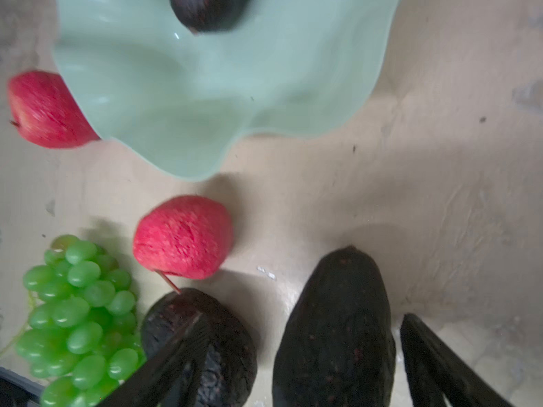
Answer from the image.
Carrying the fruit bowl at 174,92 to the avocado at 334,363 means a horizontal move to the right in the frame.
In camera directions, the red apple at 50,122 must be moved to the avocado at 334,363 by 21 centimetres to the right, 11 centimetres down and 9 centimetres back.
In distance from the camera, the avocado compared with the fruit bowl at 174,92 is closer.
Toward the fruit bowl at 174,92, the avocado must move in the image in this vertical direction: up.
